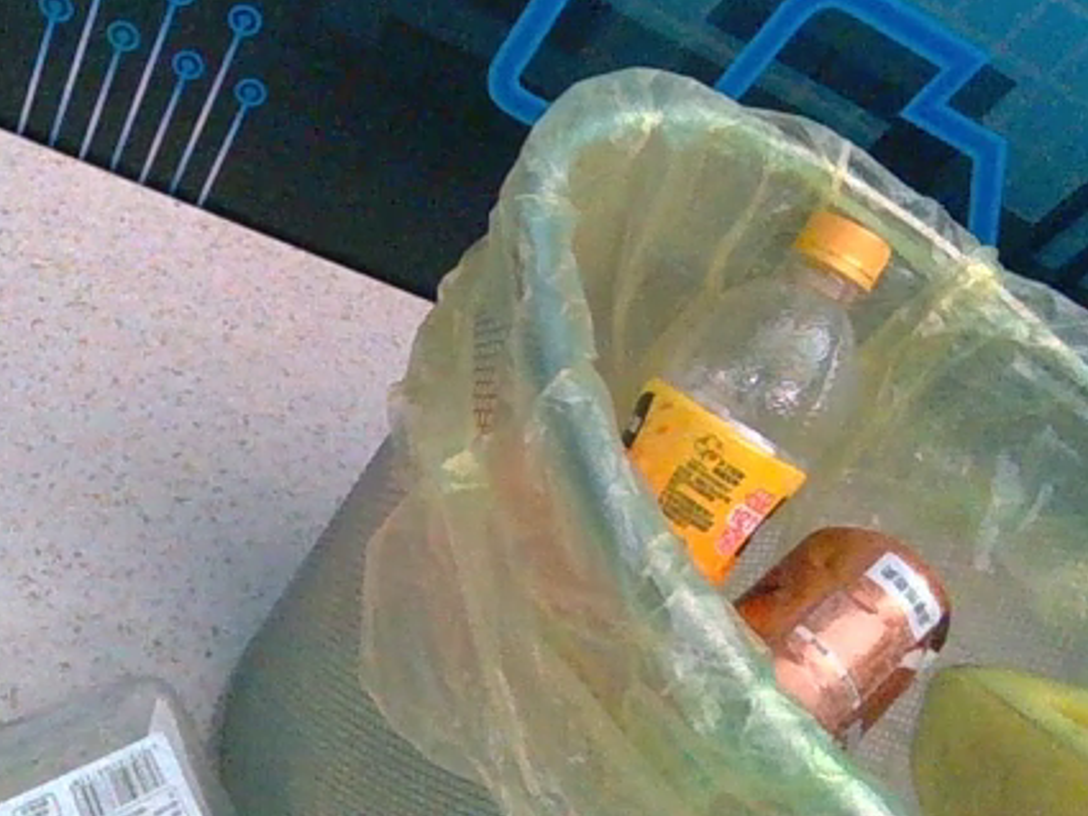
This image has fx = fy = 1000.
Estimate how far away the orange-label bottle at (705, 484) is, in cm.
33.5
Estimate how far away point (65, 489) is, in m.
0.45
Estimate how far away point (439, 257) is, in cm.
63.8
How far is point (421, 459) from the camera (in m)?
0.22
